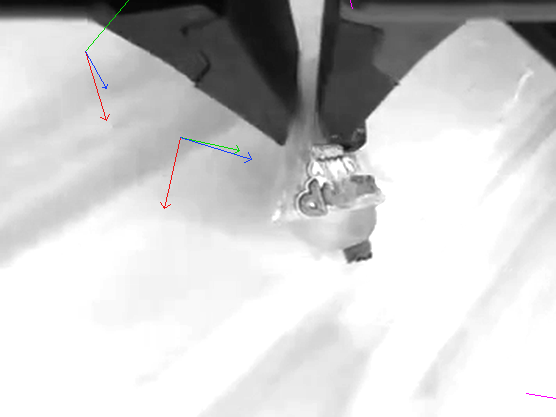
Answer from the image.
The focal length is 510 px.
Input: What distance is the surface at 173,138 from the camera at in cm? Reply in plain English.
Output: The camera sees the surface at 173,138 at a depth of 12 cm.
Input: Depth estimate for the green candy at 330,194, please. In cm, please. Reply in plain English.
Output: The camera depth at the green candy at 330,194 is 11 cm.
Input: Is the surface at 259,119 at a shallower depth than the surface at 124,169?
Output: Yes.
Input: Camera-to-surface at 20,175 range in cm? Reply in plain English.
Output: The surface at 20,175 appears at a camera distance of 11 cm.
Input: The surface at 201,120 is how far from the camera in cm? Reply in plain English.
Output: The estimated depth of the surface at 201,120 from the camera is 12 cm.
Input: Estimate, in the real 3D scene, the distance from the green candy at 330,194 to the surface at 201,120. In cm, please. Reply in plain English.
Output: distance from the green candy at 330,194 to the surface at 201,120 is roughly 4 cm
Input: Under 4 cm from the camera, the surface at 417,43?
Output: No.
